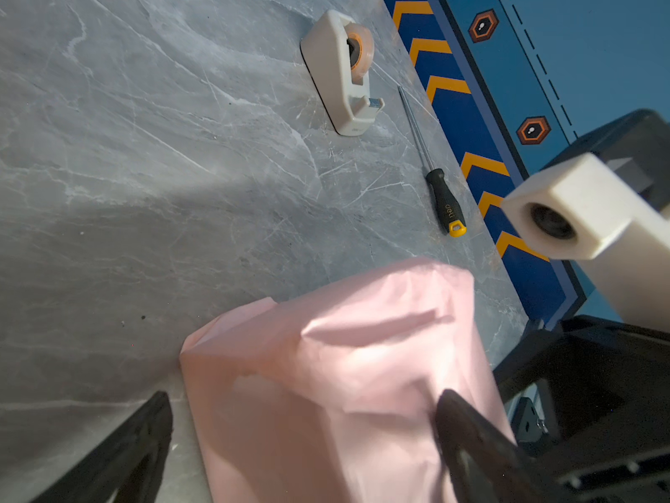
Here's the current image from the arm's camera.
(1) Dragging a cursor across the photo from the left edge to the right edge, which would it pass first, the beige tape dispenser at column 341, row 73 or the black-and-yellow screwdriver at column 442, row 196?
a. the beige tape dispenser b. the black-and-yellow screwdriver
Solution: a. the beige tape dispenser
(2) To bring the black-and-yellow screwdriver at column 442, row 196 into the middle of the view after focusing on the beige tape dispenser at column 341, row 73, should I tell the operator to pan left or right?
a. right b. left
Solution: a. right
